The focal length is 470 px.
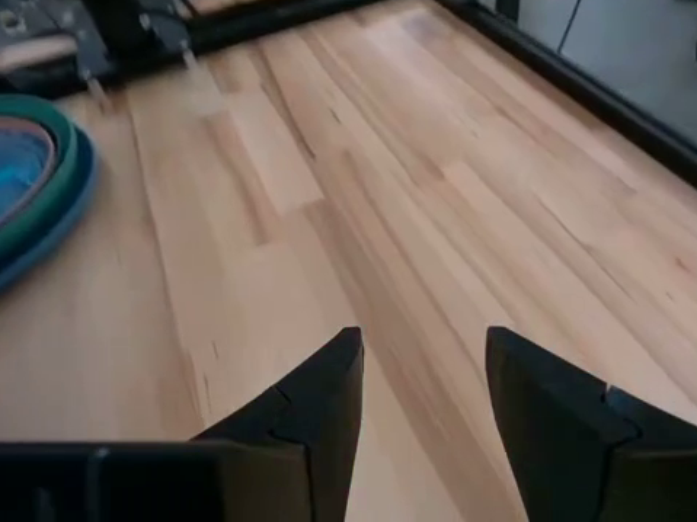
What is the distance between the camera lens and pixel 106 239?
15.65 inches

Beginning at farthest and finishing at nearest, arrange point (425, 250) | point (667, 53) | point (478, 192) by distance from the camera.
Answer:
point (667, 53) → point (478, 192) → point (425, 250)

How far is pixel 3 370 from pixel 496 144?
405mm

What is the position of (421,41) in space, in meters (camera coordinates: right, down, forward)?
(0.084, -0.251, 0.533)

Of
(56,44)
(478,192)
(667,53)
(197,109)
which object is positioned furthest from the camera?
(667,53)

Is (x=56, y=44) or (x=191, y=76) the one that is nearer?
(x=191, y=76)

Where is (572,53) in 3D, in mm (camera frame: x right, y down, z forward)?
(946, -879, 1909)

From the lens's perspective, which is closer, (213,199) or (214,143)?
(213,199)

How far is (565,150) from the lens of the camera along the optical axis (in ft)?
1.26

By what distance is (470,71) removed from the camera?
0.48 meters

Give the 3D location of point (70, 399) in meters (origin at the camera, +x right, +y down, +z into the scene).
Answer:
(-0.173, 0.087, 0.308)

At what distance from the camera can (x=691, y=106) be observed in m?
1.60

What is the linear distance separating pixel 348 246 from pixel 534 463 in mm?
281

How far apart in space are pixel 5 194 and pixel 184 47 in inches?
9.70

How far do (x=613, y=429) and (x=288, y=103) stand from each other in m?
0.47

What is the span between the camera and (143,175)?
44.6cm

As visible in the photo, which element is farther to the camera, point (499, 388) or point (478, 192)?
point (478, 192)

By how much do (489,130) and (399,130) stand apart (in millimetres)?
82

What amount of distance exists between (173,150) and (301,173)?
0.14 metres

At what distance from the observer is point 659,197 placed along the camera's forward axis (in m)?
0.34

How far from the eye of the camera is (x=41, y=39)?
655mm

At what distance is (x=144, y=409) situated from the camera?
0.967 feet

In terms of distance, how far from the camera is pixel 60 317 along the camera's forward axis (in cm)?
35.2
